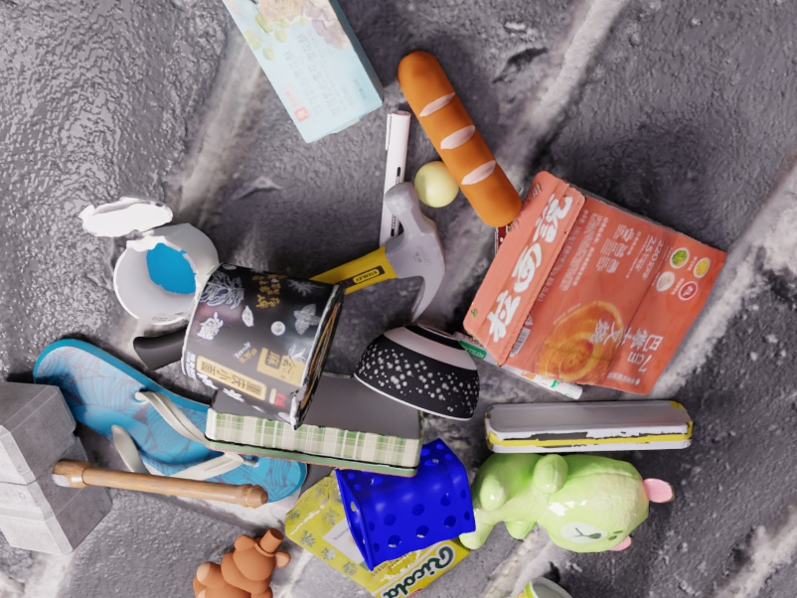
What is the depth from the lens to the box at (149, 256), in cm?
78.2
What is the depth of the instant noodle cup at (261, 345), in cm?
79.7
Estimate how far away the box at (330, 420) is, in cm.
88.8
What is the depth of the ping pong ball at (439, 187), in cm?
81.1
